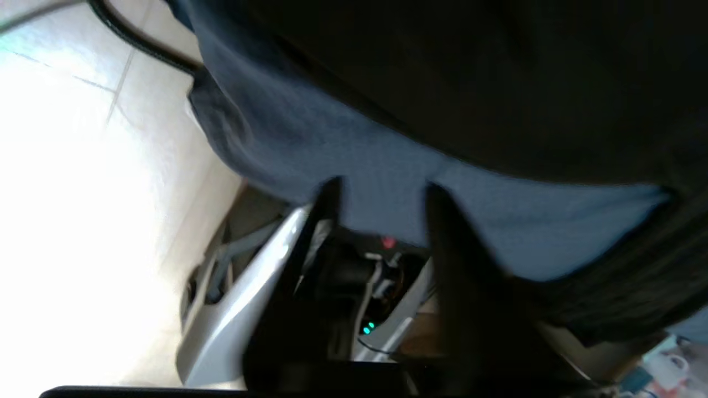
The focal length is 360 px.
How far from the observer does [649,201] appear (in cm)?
31.5

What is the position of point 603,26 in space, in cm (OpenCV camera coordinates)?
(12.6, -8.9, 17.9)

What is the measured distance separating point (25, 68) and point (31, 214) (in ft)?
0.988

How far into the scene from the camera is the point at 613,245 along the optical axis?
365mm

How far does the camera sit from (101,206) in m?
0.790

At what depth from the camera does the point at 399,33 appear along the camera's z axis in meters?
0.169

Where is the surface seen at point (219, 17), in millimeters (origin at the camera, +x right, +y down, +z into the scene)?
(-81, -112, 216)

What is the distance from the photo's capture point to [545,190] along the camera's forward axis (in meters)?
0.256

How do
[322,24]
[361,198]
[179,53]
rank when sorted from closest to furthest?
[322,24]
[361,198]
[179,53]

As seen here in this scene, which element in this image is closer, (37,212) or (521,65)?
(521,65)

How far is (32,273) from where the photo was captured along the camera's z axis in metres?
0.812

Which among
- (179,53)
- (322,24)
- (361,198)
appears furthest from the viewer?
(179,53)

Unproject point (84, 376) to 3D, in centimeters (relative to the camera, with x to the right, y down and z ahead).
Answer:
(-77.8, 50.2, 103.0)

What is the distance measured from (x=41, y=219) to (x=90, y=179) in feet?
0.443

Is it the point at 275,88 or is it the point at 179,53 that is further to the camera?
the point at 179,53

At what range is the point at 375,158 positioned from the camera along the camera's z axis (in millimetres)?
217

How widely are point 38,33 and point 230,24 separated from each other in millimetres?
631

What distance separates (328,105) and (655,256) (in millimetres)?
399

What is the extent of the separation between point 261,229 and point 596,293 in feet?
1.788

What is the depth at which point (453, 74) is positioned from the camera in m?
0.179

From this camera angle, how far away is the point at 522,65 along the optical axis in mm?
182

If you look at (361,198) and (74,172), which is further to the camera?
(74,172)

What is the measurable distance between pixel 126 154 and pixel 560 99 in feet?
2.675
